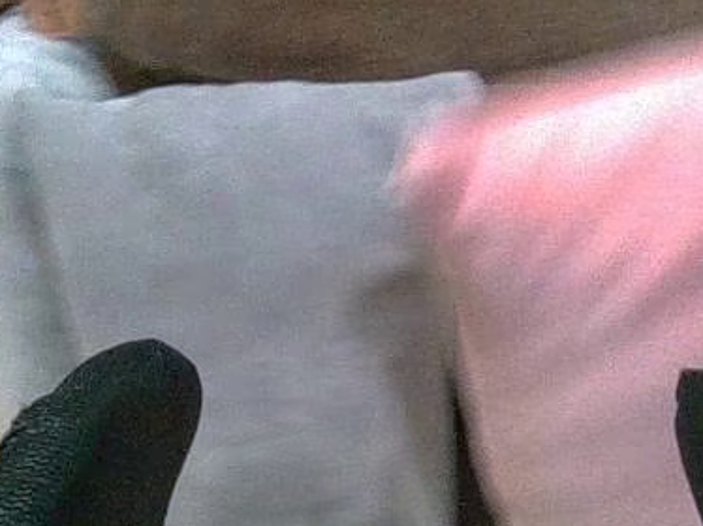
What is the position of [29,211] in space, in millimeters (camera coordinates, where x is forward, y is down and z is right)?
(532, -35, -220)

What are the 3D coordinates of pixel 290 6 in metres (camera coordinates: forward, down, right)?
(0.442, -0.143, -0.034)

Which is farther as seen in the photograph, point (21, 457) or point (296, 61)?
point (296, 61)

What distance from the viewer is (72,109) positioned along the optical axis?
1.500 ft

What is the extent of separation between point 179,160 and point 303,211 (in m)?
0.07

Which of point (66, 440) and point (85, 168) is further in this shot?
point (85, 168)

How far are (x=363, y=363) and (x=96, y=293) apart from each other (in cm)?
15.5

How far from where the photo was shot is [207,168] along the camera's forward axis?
38.6 centimetres

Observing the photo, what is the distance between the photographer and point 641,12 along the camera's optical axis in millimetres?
354

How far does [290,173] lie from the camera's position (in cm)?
37.1

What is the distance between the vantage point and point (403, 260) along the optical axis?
14.53 inches

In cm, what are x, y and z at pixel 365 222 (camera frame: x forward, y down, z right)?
(36.3, -1.8, 0.7)

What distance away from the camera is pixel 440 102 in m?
0.36

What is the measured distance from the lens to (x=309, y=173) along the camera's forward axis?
0.37 metres

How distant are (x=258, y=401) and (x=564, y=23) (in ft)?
0.77

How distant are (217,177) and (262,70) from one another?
98mm

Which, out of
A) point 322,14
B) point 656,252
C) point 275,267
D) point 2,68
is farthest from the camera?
point 2,68

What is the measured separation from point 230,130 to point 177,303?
0.09m

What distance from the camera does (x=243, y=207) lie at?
0.38m

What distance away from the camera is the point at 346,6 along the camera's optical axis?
0.42m

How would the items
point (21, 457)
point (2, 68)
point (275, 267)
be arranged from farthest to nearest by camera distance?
1. point (2, 68)
2. point (275, 267)
3. point (21, 457)

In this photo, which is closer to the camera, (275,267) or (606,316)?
(606,316)

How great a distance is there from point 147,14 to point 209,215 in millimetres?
204
